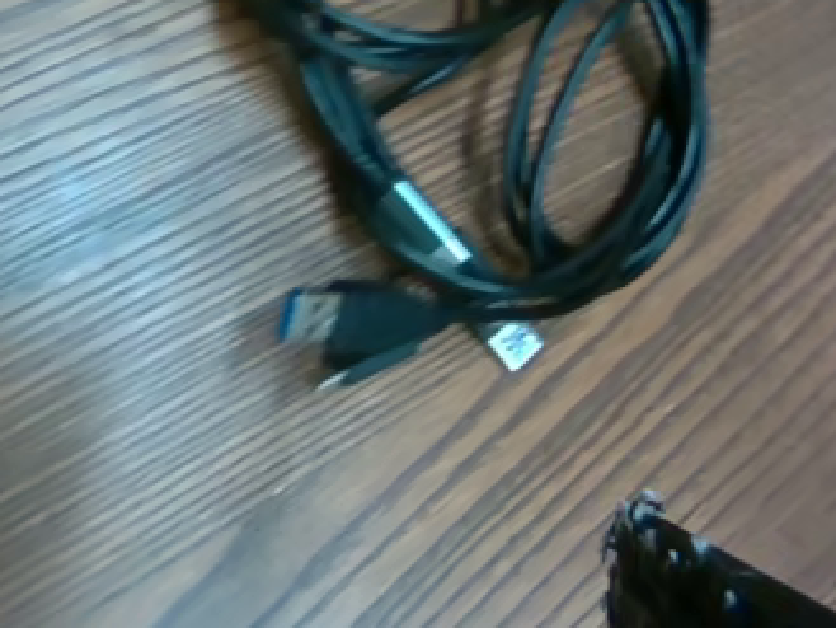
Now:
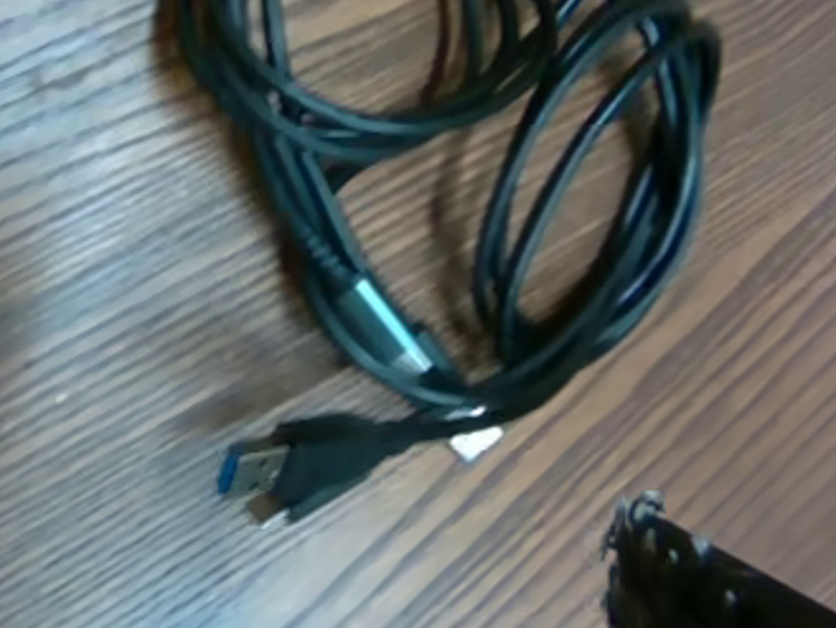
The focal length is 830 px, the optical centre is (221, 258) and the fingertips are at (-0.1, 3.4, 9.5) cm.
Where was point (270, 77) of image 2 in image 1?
[307, 0]
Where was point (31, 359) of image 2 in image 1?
[114, 260]
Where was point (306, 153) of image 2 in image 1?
[343, 70]
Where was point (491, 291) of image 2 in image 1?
[518, 199]
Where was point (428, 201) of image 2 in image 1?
[459, 137]
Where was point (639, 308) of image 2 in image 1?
[665, 233]
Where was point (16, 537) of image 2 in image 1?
[100, 419]
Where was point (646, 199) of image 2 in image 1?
[660, 139]
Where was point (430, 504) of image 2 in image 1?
[481, 415]
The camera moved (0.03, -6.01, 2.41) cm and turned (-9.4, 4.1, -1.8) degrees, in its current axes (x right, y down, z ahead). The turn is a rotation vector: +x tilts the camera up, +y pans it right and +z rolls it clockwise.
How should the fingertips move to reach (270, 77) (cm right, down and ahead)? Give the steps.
Same point in image 1: (307, 0)
Lens distortion: small
Without the rotation = (307, 0) rotated by (9.4, -4.1, 1.8) degrees = (262, -155)
Parallax in y = -155 - 77 = -232 px
Pixels from centre = -155 - 258 = -413 px
Depth = (focal length * move down - pixels from centre * move ahead) / parallax = (830 * (-6.01) - (-413) * 2.41) / (-232) = (-4988.3 - (-995.33)) / (-232) = -3992.97 / (-232) = 17.2 cm
Right of the camera = (x - centre x) * depth / focal length = (270 - 221) * 17.2 / 830 = 1.0 cm
Down from the camera = (y - centre y) * depth / focal length = (77 - 258) * 17.2 / 830 = -3.8 cm
Offset = (right, down, depth) - fingertips = (1.0, -3.8, 17.2) - (-0.1, 3.4, 9.5) = (1.1, -7.2, 7.7) cm
Between the fingers? no
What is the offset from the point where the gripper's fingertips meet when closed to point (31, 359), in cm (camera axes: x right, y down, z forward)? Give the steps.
Same point in image 1: (114, 260)
Lens distortion: small
Without the rotation = (114, 260) rotated by (9.4, -4.1, 1.8) degrees = (53, 117)
Parallax in y = 117 - 359 = -242 px
Pixels from centre = 117 - 258 = -141 px
Depth = (focal length * move down - pixels from centre * move ahead) / parallax = (830 * (-6.01) - (-141) * 2.41) / (-242) = (-4988.3 - (-339.81)) / (-242) = -4648.49 / (-242) = 19.2 cm
Right of the camera = (x - centre x) * depth / focal length = (31 - 221) * 19.2 / 830 = -4.4 cm
Down from the camera = (y - centre y) * depth / focal length = (359 - 258) * 19.2 / 830 = 2.3 cm
Offset = (right, down, depth) - fingertips = (-4.4, 2.3, 19.2) - (-0.1, 3.4, 9.5) = (-4.3, -1.1, 9.7) cm
Between the fingers? no
